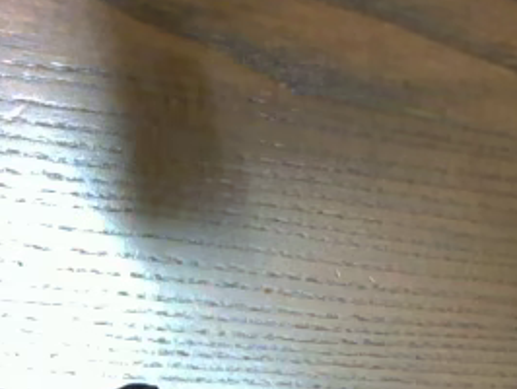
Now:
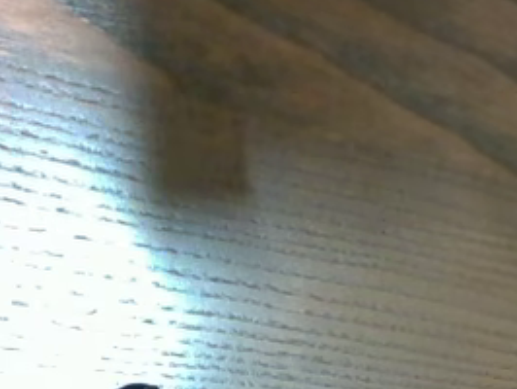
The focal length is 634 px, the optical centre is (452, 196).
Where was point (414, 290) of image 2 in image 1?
[200, 236]
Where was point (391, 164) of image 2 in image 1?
[141, 90]
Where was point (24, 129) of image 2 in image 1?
out of view
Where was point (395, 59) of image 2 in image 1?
out of view
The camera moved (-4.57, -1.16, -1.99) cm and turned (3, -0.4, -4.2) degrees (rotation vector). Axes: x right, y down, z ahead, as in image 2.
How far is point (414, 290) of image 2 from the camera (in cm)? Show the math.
In image 1: (200, 236)
Lens distortion: small
Corrected for the turn = (200, 236) rotated by (-3, 0.4, 4.2) degrees = (201, 251)
Disparity in x = 201 − 414 = -213 px
Pixels from centre = 201 − 452 = -251 px
Depth = (focal length × move right − pixels from centre × move ahead) ÷ disparity = (634 × (-4.57) − (-251) × (-1.99)) ÷ (-213) = (-2897.38 − 499.49) ÷ (-213) = -3396.87 ÷ (-213) = 15.9 cm
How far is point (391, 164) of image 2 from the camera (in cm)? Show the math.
In image 1: (141, 90)
Lens distortion: small
Corrected for the turn = (141, 90) rotated by (-3, 0.4, 4.2) degrees = (156, 102)
Disparity in x = 156 − 391 = -235 px
Pixels from centre = 156 − 452 = -296 px
Depth = (focal length × move right − pixels from centre × move ahead) ÷ disparity = (634 × (-4.57) − (-296) × (-1.99)) ÷ (-235) = (-2897.38 − 589.04) ÷ (-235) = -3486.42 ÷ (-235) = 14.8 cm
